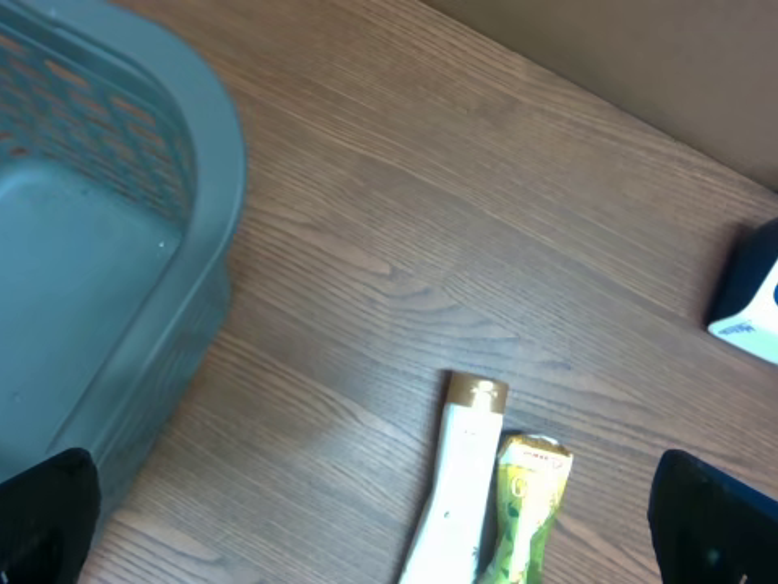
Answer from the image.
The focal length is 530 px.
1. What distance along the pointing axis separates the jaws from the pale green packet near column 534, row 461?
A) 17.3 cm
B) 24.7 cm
B
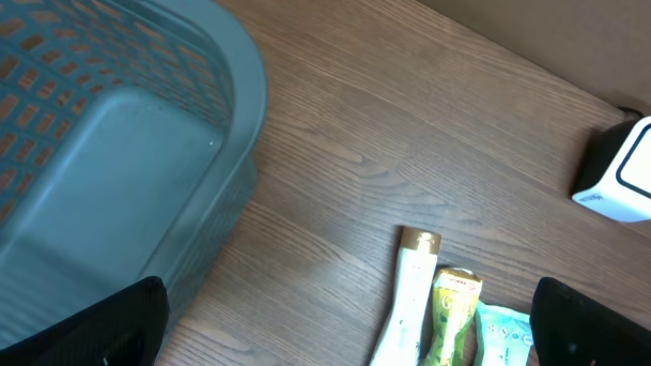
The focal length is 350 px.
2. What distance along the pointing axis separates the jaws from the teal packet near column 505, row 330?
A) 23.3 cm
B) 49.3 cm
A
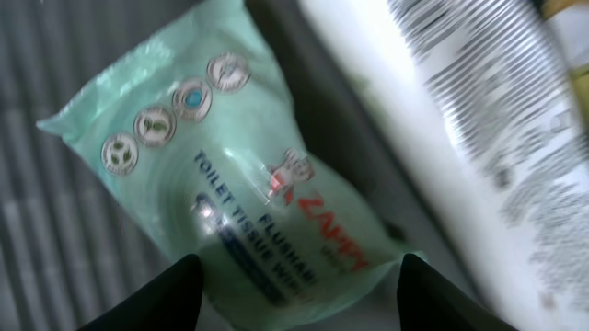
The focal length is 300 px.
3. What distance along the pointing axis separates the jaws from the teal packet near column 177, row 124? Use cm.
1.7 cm
